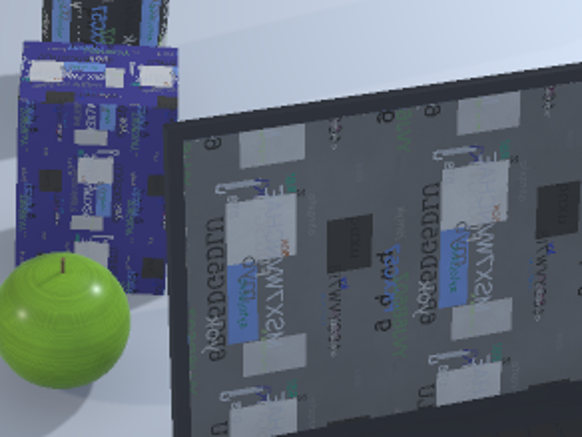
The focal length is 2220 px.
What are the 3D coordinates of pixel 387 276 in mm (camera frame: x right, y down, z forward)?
(55, 33, 1289)

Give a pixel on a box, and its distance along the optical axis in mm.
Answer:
(96, 156), 1348 mm

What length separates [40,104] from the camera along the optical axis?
4.336ft

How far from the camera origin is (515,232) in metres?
1.309

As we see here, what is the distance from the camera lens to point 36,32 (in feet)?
5.367

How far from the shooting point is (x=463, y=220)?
129.3 centimetres

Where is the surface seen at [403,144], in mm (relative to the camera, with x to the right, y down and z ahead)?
(63, -41, 1259)

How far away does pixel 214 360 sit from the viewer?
126.9 cm

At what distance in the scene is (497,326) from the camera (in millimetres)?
1330

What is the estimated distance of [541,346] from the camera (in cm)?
134.6

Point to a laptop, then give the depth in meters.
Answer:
(485, 416), 1.346 meters

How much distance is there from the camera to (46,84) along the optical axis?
1.335m
